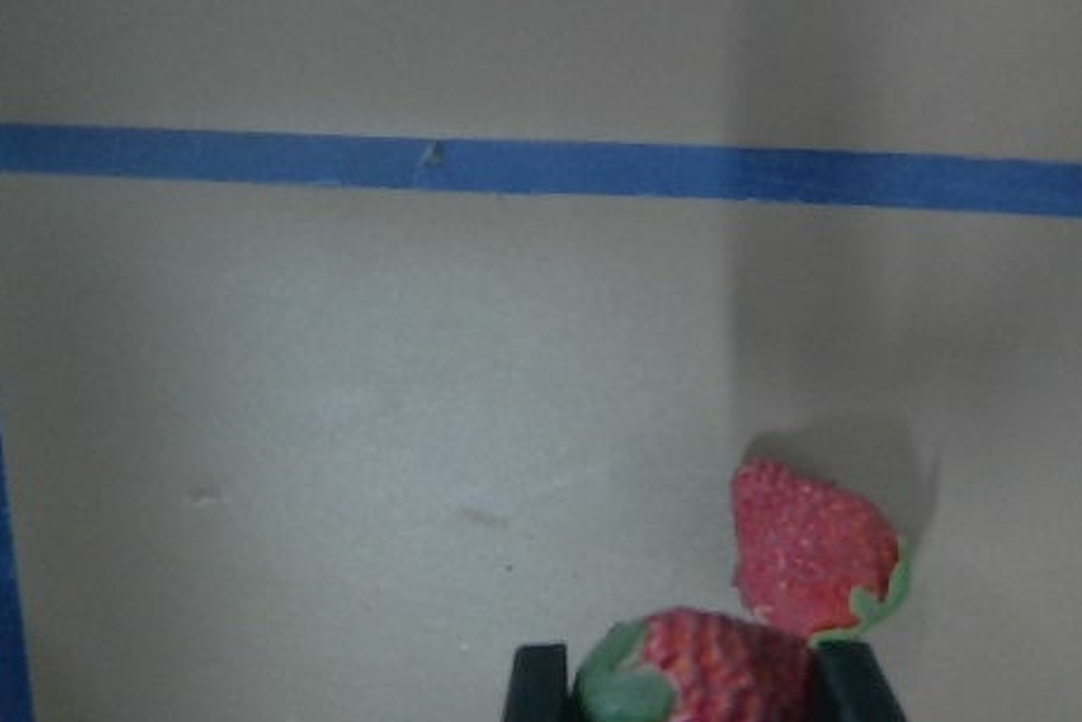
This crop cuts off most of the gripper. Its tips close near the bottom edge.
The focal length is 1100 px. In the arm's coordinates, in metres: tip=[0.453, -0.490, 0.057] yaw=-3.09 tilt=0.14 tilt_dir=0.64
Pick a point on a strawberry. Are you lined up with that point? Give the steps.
Strawberry: at (691, 701)
Spot straight below the gripper: (692, 712)
Offset right in the image ≈ 0.001 m
Offset up in the image ≈ 0.018 m
Image right, in the arm's axes = (cos(yaw), sin(yaw)) = (cos(-3.09), sin(-3.09)) = (-0.999, -0.052)
Image up, in the arm's axes = (-sin(yaw), cos(yaw)) = (0.052, -0.999)
Move = offset right × image right + offset up × image up = 0.001 × (-0.999, -0.052) + 0.018 × (0.052, -0.999) = (0.000, -0.018) m
Goal = tip + move = (0.453, -0.490) + (0.000, -0.018) = (0.453, -0.508) m
Distance to move = √(0.000² + (-0.018)²) = 0.018 m
Lined up (within 0.02 m)? 0.018 < 0.02, so yes
